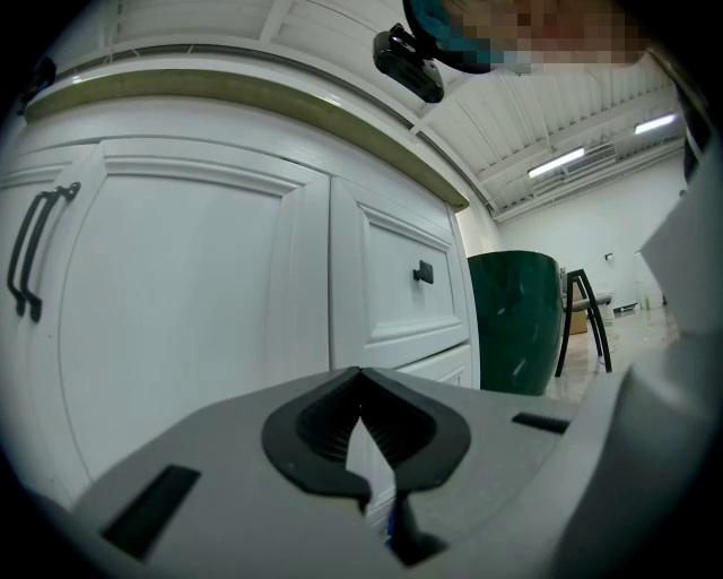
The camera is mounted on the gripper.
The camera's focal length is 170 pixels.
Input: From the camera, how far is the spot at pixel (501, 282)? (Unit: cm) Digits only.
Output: 54.5
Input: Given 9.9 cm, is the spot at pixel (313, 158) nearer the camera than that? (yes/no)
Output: no
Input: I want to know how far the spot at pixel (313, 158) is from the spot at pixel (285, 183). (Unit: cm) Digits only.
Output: 6.2
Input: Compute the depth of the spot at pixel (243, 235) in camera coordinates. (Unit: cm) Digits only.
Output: 12.5
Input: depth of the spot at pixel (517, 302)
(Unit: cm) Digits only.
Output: 49.8
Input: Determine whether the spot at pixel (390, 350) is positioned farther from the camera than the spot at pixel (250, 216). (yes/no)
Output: yes
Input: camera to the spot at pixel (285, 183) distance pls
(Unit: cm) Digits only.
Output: 15.0
